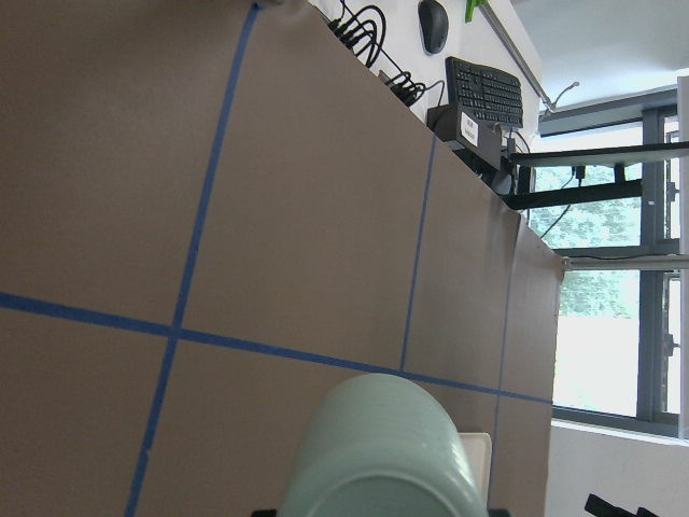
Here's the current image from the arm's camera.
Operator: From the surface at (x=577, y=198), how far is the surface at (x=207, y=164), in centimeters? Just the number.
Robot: 98.0
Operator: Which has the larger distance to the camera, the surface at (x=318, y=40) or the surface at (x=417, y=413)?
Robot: surface at (x=318, y=40)
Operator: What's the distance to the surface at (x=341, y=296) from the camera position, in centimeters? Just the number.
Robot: 62.3
